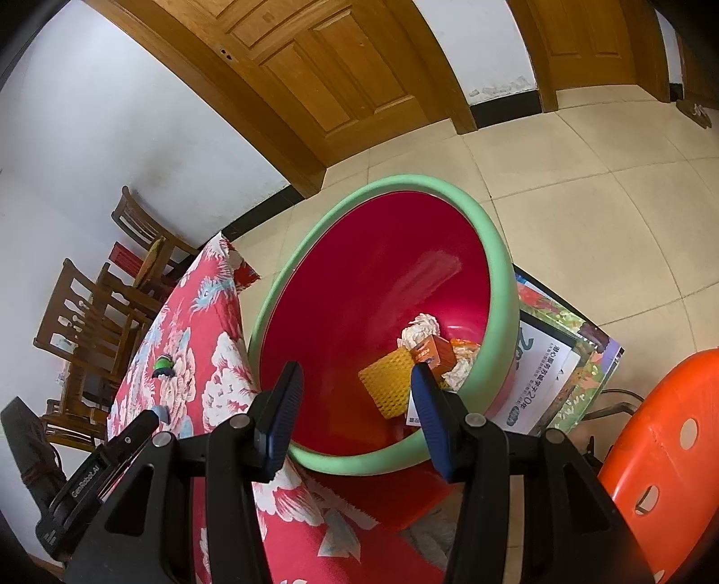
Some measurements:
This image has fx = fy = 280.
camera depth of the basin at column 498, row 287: 13.6 cm.
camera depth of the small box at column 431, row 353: 34.4 cm.
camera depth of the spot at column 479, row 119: 94.4 cm.
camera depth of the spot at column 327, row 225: 28.5 cm.
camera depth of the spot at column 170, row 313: 38.0 cm.
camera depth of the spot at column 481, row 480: 5.1 cm.
